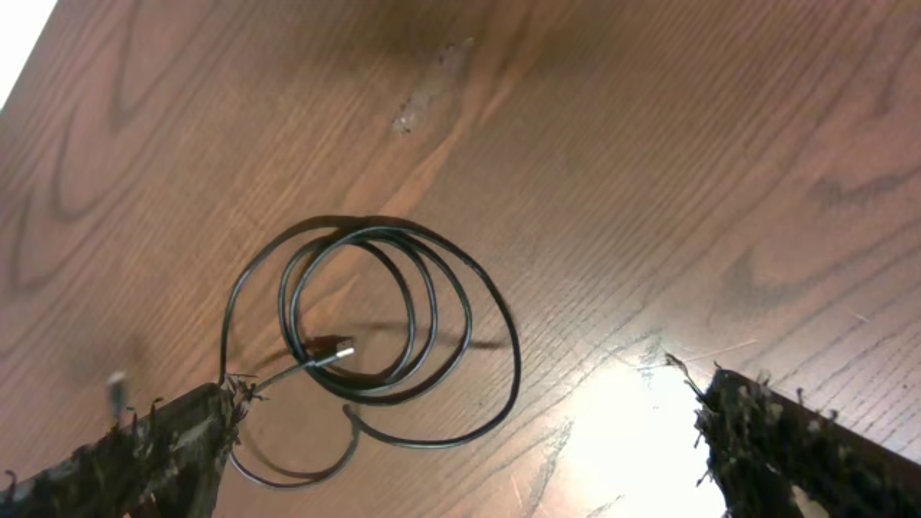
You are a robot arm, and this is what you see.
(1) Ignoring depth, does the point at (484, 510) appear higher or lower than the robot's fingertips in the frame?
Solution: Lower.
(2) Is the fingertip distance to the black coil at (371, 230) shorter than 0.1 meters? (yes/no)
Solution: No.
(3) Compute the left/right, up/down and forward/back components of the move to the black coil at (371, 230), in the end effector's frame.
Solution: Left 0.063 meters, down 0.053 meters, forward 0.243 meters.
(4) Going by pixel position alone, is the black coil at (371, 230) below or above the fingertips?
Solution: Above.
